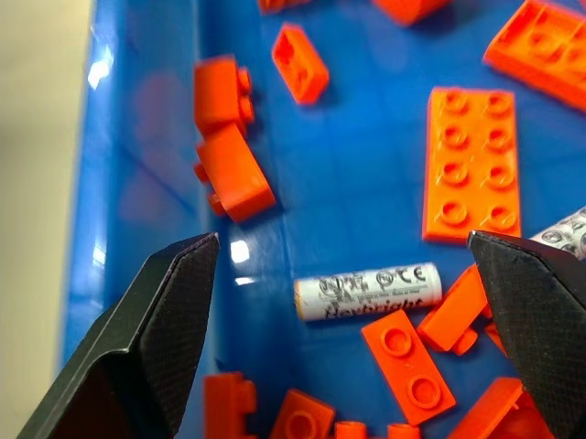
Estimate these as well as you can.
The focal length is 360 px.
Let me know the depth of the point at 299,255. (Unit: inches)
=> ~5.2 inches.
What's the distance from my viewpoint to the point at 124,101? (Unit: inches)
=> ~4.0 inches.
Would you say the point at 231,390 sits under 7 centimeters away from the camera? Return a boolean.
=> False
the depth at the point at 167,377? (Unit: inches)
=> ~2.6 inches.
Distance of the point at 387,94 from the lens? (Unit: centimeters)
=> ~15.3 centimeters.
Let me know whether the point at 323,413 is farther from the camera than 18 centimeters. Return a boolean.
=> False
